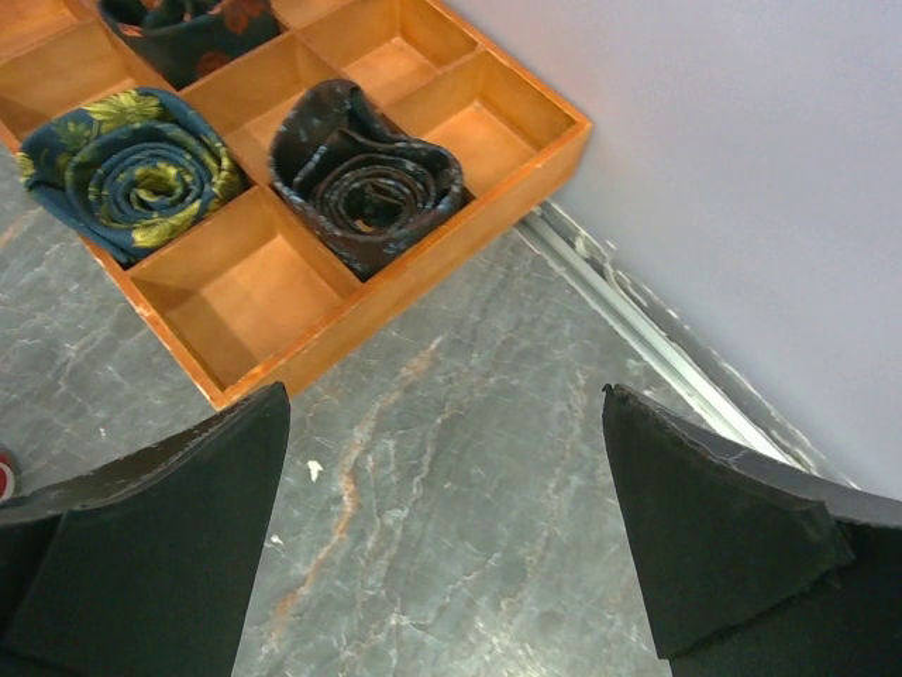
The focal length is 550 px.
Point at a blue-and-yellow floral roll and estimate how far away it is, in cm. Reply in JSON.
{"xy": [126, 169], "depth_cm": 30.1}
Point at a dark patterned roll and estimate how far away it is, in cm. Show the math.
Position in the image: (367, 169)
Edges: (296, 106), (424, 235)
Size in the image = √((424 - 296)² + (235 - 106)²) = 182 px
True size ≈ 9.4 cm
Distance from the camera = focal length × true size / size in the image = 550 × 9.4 / 182 = 28.4 cm
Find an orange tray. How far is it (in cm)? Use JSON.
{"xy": [409, 282], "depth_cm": 29.6}
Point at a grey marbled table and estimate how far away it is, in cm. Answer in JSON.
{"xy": [423, 566], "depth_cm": 27.2}
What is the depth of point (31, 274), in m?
0.317
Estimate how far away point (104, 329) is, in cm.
30.7
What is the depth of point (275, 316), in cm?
31.2
